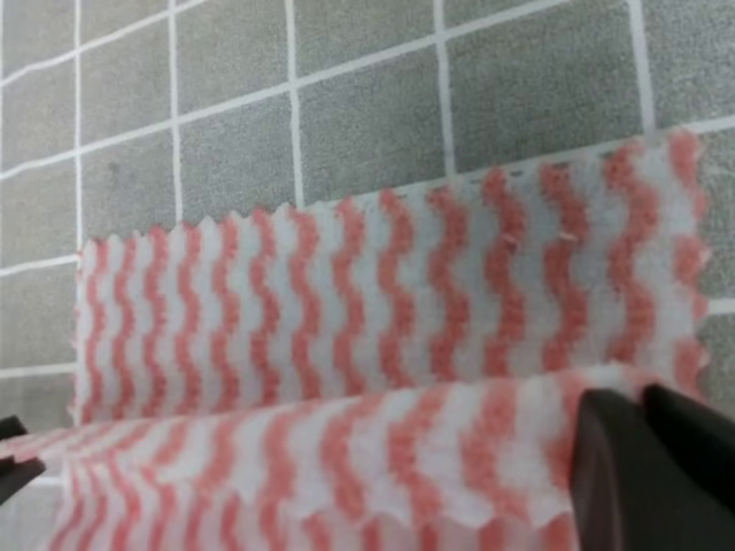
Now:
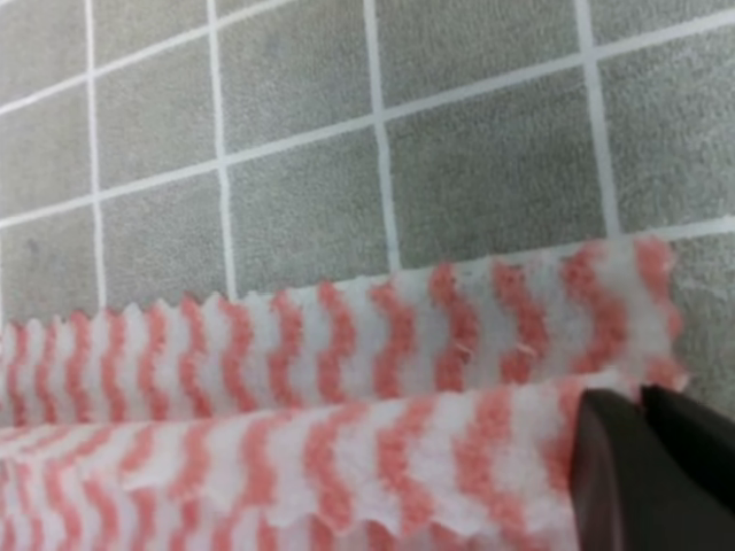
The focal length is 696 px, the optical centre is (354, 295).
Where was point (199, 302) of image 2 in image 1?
[269, 211]
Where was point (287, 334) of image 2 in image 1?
[350, 234]
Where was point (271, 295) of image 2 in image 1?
[336, 202]
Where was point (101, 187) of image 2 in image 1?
[180, 112]
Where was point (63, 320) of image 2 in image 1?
[142, 234]
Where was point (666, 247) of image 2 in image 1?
[696, 139]
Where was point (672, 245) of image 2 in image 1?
[700, 137]
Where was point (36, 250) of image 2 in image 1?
[117, 172]
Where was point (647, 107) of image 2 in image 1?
[682, 19]
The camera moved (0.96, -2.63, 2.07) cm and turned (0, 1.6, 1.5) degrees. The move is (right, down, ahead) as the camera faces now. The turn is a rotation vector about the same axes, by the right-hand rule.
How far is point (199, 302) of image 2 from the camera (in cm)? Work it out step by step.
Match in image 1: (269, 211)
Lens distortion: small
Without the rotation = (269, 211) rotated by (0, -1.6, -1.5) degrees = (247, 213)
Disparity in y = 213 - 302 = -89 px
Pixels from centre = 213 - 295 = -82 px
Depth = (focal length * move down - pixels from centre * move ahead) / disparity = (696 * (-2.63) - (-82) * 2.07) / (-89) = (-1830.48 - (-169.74)) / (-89) = -1660.74 / (-89) = 18.7 cm
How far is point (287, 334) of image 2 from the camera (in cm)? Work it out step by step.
Match in image 1: (350, 234)
Lens distortion: small
Without the rotation = (350, 234) rotated by (0, -1.6, -1.5) degrees = (329, 234)
Disparity in y = 234 - 334 = -100 px
Pixels from centre = 234 - 295 = -61 px
Depth = (focal length * move down - pixels from centre * move ahead) / disparity = (696 * (-2.63) - (-61) * 2.07) / (-100) = (-1830.48 - (-126.27)) / (-100) = -1704.21 / (-100) = 17.0 cm
